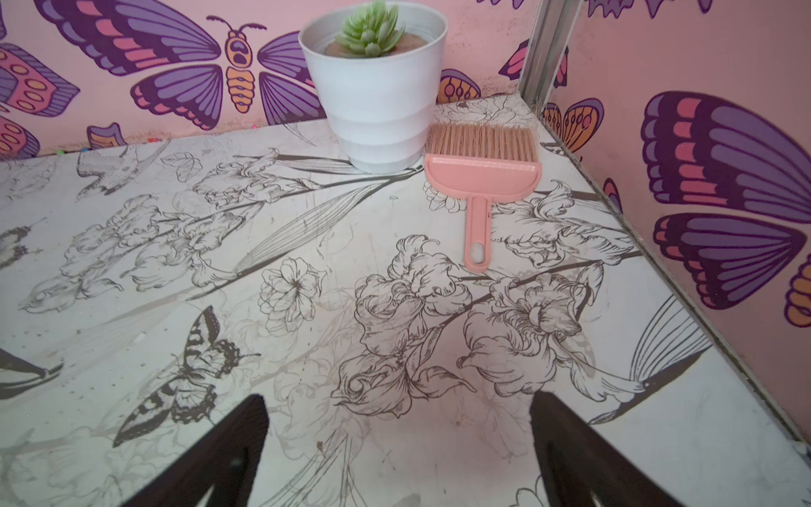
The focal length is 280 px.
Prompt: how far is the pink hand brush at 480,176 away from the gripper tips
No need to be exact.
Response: 0.25 meters

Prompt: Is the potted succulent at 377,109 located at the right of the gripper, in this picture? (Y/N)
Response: N

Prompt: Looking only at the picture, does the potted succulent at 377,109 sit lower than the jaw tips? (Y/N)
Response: N

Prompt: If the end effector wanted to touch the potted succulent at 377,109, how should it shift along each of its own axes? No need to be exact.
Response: 0.02 meters left; 0.08 meters up; 0.20 meters forward

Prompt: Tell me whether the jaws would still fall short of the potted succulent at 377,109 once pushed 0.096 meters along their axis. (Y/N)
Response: Y

